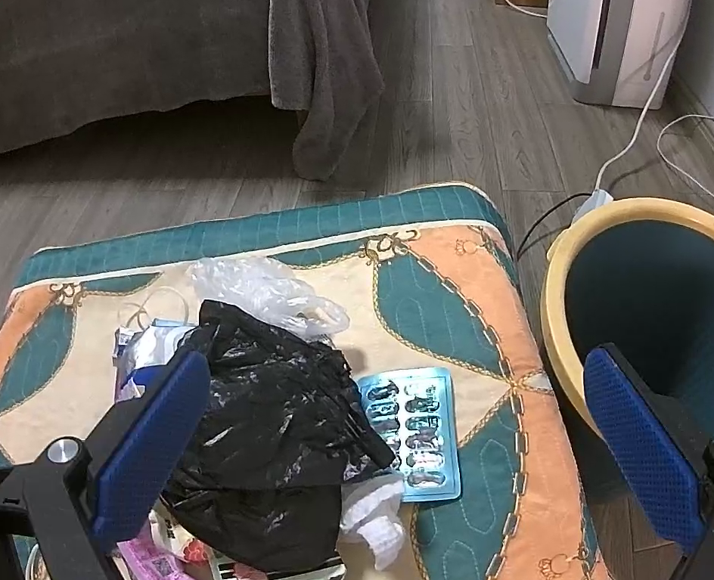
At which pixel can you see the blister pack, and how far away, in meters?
(418, 434), 0.298 meters

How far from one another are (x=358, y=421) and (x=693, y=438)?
0.198 meters

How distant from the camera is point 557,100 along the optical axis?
92.2cm

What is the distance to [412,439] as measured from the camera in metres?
0.297

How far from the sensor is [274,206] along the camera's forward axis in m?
0.802

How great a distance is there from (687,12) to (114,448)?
1.120 metres

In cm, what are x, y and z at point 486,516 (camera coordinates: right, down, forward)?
(7.8, 14.6, 26.3)

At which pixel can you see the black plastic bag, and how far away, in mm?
[267,434], 234 mm

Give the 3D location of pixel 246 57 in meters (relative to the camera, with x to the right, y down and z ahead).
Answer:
(-0.192, -0.380, 0.691)

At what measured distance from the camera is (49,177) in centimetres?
94.4

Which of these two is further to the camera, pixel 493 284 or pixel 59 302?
pixel 59 302

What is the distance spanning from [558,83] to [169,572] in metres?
1.162

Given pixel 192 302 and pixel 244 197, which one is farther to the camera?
pixel 244 197

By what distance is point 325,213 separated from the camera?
1.398ft

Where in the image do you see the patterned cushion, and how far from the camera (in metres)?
(479, 336), 0.342 metres

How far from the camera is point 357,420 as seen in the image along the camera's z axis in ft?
0.819

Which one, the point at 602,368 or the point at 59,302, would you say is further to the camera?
the point at 59,302

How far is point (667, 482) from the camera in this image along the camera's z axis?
0.065 metres

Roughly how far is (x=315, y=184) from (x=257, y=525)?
2.239 feet

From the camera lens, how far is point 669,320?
1.402 feet
